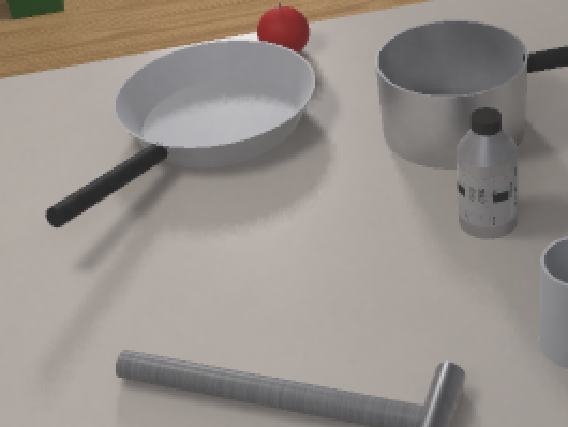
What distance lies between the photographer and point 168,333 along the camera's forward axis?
1.033m

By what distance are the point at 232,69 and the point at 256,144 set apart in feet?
0.655

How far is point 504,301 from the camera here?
1.007m

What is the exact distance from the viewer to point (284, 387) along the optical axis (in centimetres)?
92.6

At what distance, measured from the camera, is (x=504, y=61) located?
1.237m

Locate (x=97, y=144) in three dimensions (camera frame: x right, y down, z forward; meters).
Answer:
(-0.221, -0.082, 1.303)

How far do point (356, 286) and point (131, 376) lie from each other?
0.227m

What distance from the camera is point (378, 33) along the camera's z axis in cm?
143.9

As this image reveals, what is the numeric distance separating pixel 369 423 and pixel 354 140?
0.429m

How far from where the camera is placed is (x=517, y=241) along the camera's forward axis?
42.17 inches

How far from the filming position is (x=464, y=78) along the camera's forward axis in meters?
1.289

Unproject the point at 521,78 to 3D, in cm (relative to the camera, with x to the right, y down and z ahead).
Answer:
(25.7, -14.5, 114.8)

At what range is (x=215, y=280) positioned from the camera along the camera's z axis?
3.556 feet
